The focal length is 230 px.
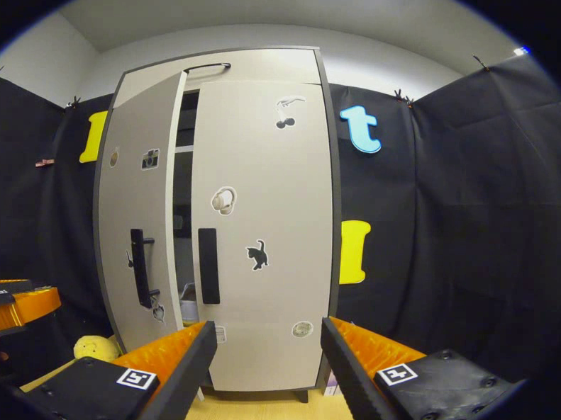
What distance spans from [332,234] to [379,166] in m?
0.788

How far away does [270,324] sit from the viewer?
387 millimetres

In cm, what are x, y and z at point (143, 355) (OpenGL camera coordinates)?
(-6.8, -8.3, -7.7)

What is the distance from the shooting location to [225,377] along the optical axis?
1.213 feet

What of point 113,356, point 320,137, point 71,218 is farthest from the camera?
point 71,218

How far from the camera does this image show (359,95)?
109.0 centimetres

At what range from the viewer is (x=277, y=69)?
437 mm

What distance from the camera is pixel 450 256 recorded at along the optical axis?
802 millimetres

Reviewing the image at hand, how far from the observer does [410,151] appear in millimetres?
1082

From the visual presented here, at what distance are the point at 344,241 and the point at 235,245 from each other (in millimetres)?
702

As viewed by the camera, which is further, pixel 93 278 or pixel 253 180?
pixel 93 278

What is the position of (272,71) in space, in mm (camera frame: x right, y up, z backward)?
(-10, 364, -435)

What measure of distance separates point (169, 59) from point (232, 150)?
1.275 feet

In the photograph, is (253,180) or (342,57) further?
(342,57)

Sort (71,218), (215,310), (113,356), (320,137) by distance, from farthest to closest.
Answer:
(71,218) > (113,356) > (320,137) > (215,310)

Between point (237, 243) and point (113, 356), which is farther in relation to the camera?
point (113, 356)

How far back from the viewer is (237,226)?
388 millimetres

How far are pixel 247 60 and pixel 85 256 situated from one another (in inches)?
43.35

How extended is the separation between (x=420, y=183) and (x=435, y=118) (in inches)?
16.48

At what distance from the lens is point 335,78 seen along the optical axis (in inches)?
43.29

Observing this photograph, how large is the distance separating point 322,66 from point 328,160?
0.294m

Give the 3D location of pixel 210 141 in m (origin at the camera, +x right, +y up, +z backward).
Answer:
(-0.128, 0.147, -0.393)

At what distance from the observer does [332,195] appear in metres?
0.418
